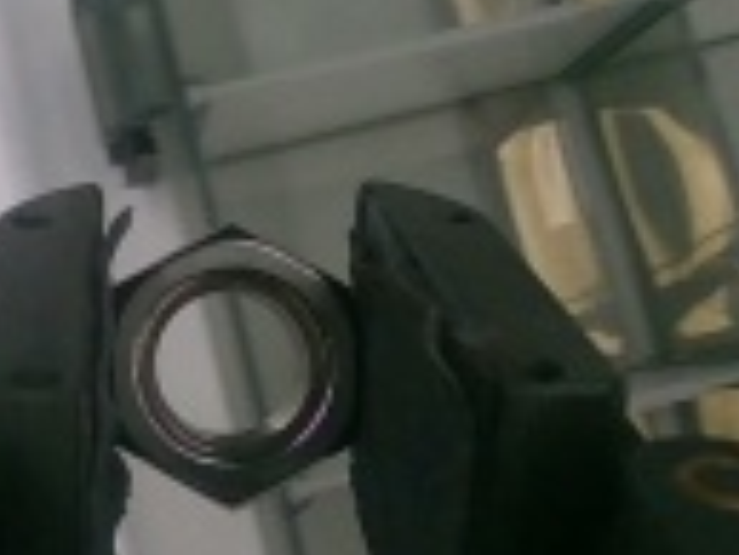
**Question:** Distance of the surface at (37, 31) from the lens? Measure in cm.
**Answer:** 19.0 cm

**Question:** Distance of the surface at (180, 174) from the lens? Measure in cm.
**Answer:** 15.4 cm

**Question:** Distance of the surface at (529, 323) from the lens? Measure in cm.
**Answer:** 8.3 cm

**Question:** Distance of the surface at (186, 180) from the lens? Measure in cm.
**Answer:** 15.2 cm

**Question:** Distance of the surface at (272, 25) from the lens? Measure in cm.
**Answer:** 19.6 cm

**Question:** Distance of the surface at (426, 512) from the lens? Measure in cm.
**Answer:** 8.5 cm

